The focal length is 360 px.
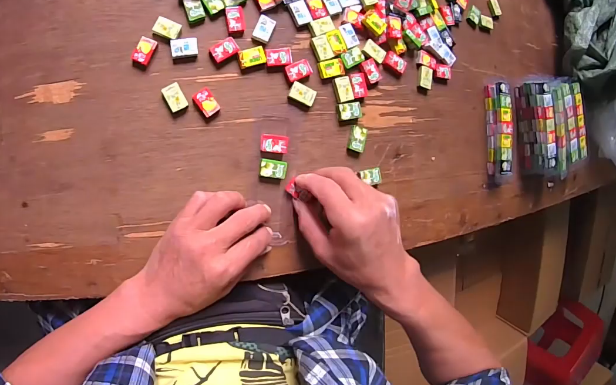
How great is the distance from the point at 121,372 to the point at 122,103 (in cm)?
24.2

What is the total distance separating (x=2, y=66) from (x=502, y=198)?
65.0 centimetres

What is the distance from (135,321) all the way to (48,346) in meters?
0.094

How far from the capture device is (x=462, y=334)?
13.30 inches

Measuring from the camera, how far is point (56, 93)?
0.278m

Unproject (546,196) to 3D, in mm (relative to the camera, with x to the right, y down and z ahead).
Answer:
(410, 10, 516)

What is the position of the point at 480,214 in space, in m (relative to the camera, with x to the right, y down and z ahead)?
(0.245, 0.032, 0.469)

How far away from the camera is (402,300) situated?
1.093ft

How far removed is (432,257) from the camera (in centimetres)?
62.5

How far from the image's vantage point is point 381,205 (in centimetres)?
31.2

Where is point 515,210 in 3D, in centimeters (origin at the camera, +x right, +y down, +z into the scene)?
(32.8, 2.9, 49.8)

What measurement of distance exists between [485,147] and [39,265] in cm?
56.0

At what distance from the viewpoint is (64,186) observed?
0.292 metres

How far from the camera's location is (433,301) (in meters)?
0.343

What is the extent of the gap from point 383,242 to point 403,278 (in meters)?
0.050

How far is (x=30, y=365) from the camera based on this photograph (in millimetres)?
235

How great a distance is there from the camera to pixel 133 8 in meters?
0.291

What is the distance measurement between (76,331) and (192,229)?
0.495 ft
